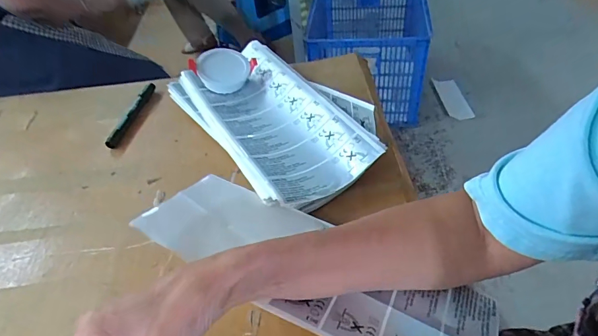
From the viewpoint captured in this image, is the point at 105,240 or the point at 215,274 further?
the point at 105,240

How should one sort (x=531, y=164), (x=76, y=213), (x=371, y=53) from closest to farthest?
(x=531, y=164)
(x=76, y=213)
(x=371, y=53)

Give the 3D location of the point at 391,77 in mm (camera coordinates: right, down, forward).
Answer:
(370, -362, 1618)

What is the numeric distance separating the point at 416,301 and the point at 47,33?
4.047 feet

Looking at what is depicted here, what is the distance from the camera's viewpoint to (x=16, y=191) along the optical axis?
0.488m

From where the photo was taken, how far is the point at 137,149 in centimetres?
53.1

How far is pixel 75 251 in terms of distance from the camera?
1.350ft

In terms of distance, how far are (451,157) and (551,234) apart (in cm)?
142.9

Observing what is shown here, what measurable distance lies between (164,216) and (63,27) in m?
1.063

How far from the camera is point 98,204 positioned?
0.455m

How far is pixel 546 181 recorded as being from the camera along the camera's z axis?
274mm

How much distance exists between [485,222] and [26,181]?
20.61 inches

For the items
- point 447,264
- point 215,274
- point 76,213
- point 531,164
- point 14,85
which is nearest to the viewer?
point 215,274

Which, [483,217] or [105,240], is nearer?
[483,217]

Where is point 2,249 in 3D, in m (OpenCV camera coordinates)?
(-0.319, 0.087, 0.423)

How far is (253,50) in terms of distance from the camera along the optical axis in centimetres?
60.6

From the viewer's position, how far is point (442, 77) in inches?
85.11

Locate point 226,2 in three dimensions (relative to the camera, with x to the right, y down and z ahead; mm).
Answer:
(-368, -842, 2045)

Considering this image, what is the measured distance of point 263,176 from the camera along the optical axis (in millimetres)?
412

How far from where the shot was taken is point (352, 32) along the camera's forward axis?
2.252 meters

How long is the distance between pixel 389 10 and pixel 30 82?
5.428ft

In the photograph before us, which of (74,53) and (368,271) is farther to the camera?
(74,53)

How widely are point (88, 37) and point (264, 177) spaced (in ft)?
3.629
